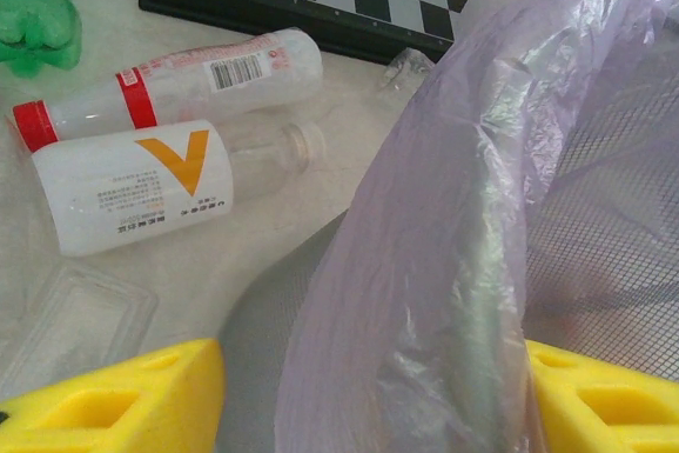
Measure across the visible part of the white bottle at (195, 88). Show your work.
Actual size: about 20.2 cm
Endpoints: (18, 127), (321, 61)
Size in the image = sqrt((321 - 18)^2 + (127 - 61)^2) = 310 px
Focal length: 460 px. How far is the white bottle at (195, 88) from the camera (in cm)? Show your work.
Depth = focal length * actual size / size in the image = 460 * 20.2 / 310 = 30.0 cm
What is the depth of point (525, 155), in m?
0.083
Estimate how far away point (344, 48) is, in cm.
44.4
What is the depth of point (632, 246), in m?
0.259
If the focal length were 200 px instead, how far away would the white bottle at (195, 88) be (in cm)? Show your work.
Depth = focal length * actual size / size in the image = 200 * 20.2 / 310 = 13.0 cm
